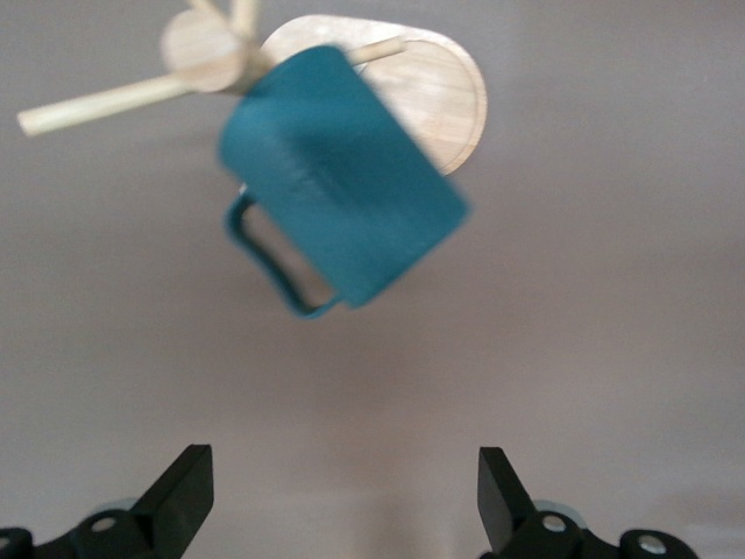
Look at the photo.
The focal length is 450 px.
Relative to where the gripper currently aims, the cup at (345,192) lies 0.3 cm to the left and 9.8 cm up.
From the lens, the cup at (345,192) is about 19.2 cm away.
